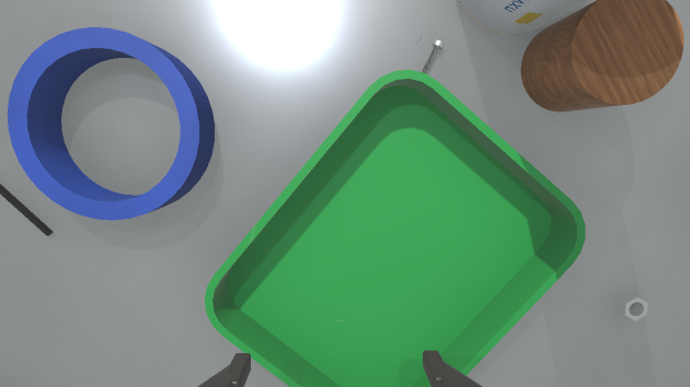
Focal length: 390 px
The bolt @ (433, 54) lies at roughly 21.1 centimeters from the camera.
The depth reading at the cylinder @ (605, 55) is 16.8 centimeters.
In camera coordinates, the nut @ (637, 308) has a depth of 23.3 centimeters.
